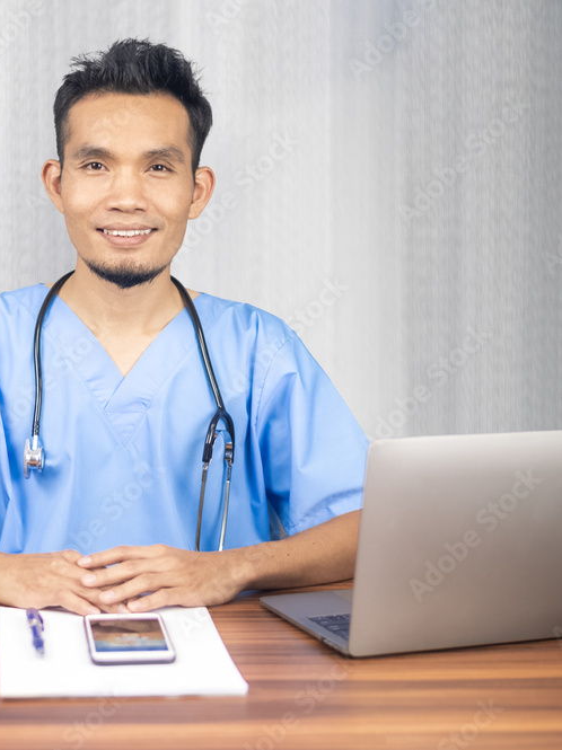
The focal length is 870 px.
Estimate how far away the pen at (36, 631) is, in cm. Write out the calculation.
Edge pixels: (31, 608), (42, 655)
True size parallel to the image plane ≈ 5.4 cm
Size in pixels = √((42 - 31)² + (655 - 608)²) = 48 px
Distance = focal length × true size / size in pixels = 870 × 5.4 / 48 = 97.9 cm
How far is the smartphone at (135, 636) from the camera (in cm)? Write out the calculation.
Edge pixels: (86, 639), (170, 637)
True size parallel to the image plane ≈ 9.0 cm
Size in pixels = √((170 - 86)² + (639 - 637)²) = 84 px
Distance = focal length × true size / size in pixels = 870 × 9.0 / 84 = 93.2 cm
